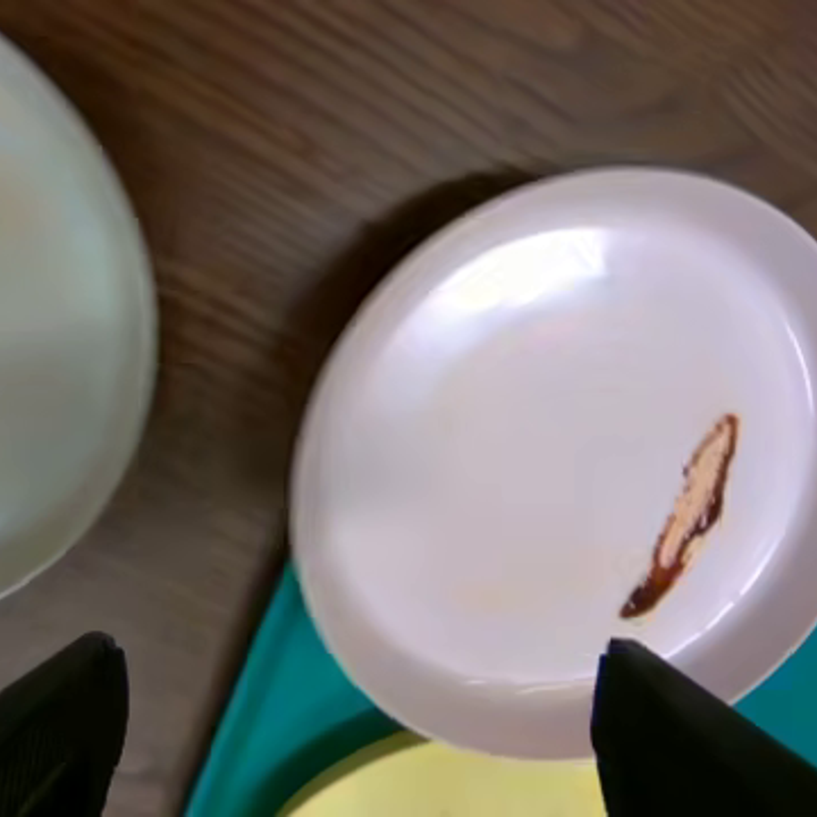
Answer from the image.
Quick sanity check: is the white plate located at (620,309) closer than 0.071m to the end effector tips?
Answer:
no
